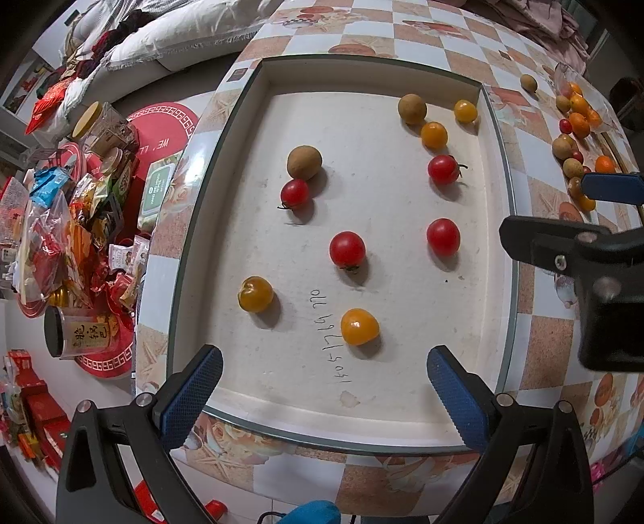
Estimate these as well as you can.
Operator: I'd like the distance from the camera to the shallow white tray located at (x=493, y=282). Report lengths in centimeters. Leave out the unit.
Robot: 14.2
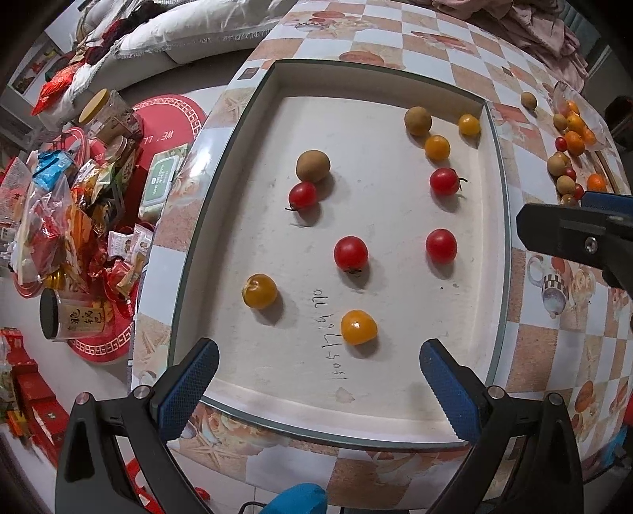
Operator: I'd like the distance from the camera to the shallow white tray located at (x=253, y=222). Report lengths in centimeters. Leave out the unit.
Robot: 17.3
